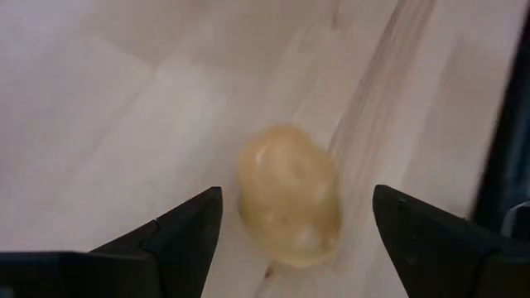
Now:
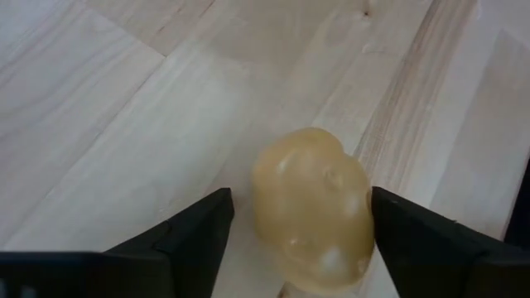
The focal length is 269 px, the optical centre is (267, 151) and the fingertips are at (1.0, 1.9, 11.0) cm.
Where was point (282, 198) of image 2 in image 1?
[261, 187]
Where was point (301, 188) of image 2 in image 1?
[275, 175]
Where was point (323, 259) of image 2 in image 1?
[298, 236]
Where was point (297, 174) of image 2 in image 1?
[272, 163]
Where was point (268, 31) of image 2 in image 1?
[247, 44]
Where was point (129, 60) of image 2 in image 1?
[124, 72]
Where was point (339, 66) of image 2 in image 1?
[313, 70]
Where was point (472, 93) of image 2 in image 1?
[432, 89]
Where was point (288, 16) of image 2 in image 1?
[265, 30]
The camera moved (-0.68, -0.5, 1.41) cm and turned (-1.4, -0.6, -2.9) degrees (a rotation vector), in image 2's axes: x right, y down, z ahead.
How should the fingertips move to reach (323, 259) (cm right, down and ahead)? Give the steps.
In image 1: (298, 236)
Lens distortion: small
With the camera's turn undone = (298, 236) rotated by (1.4, 0.6, 2.9) degrees = (296, 230)
Parallax in y = 230 − 259 = -29 px
Pixels from centre = 230 − 151 = 79 px
Depth = (focal length × move down − pixels from centre × move ahead) / parallax = (269 × (-0.5) − 79 × 1.41) / (-29) = (-134.5 − 111.39) / (-29) = -245.89 / (-29) = 8.5 cm
Right of the camera = (x − centre x) × depth / focal length = (323 − 267) × 8.5 / 269 = 1.8 cm
Down from the camera = (y − centre y) × depth / focal length = (259 − 151) × 8.5 / 269 = 3.4 cm
From the fingertips = (right, down, depth) − fingertips = (1.8, 3.4, 8.5) − (1.0, 1.9, 11.0) = (0.8, 1.5, -2.5) cm
Between the fingers? maybe
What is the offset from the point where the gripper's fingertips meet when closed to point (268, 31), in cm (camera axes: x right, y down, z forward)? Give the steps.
In image 1: (247, 44)
Lens distortion: small
With the camera's turn undone = (247, 44) rotated by (1.4, 0.6, 2.9) degrees = (255, 36)
Parallax in x = 255 − 268 = -13 px
Pixels from centre = 255 − 267 = -12 px
Depth = (focal length × move right − pixels from centre × move ahead) / parallax = (269 × (-0.68) − (-12) × 1.41) / (-13) = (-182.92 − (-16.92)) / (-13) = -166 / (-13) = 12.8 cm
Right of the camera = (x − centre x) × depth / focal length = (268 − 267) × 12.8 / 269 = 0.0 cm
Down from the camera = (y − centre y) × depth / focal length = (31 − 151) × 12.8 / 269 = -5.7 cm
From the fingertips = (right, down, depth) − fingertips = (0.0, -5.7, 12.8) − (1.0, 1.9, 11.0) = (-1.0, -7.6, 1.8) cm
Between the fingers? no
